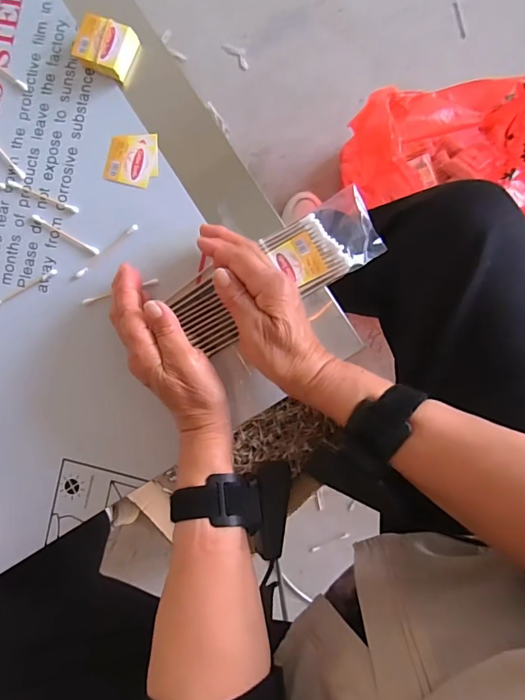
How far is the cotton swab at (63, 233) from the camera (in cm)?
41.4
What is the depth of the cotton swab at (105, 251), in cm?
41.0
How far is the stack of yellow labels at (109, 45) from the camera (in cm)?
40.2
